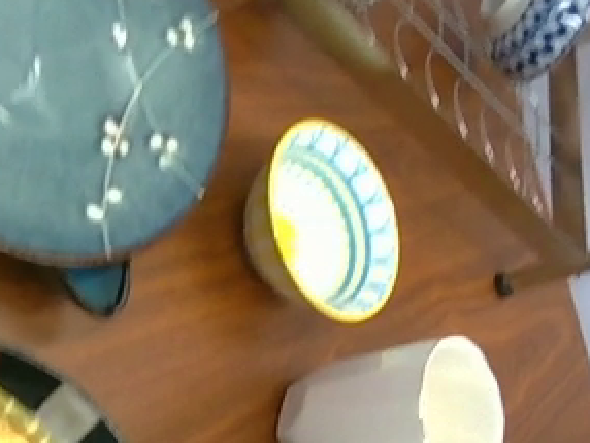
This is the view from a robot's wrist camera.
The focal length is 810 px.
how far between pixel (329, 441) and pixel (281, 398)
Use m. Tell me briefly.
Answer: 0.056m or so.
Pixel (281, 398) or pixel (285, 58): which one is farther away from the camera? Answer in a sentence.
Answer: The more distant is pixel (285, 58).
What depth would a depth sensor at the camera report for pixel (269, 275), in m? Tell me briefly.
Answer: Depth: 0.476m.
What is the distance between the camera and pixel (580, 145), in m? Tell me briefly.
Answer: Somewhere near 0.775m.
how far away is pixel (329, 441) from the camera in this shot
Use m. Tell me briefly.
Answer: Depth: 0.448m.
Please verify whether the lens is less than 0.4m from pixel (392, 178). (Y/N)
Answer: N
